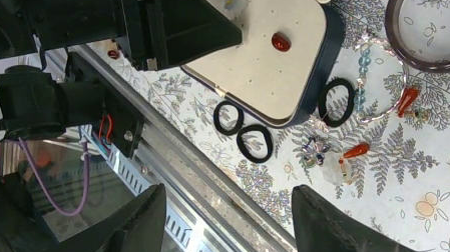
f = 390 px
Input: If the hand keeps moving straight where it points, how far until the fingertips are level with the red bead at (282, 42)? Round it. Tell me briefly.
Output: Close to 18 centimetres.
Input: How far apart sideways are the gripper tips and the red bead at (282, 42), and in what direction? Round it. Answer in a sentence.
Output: It comes to 4 centimetres to the right.
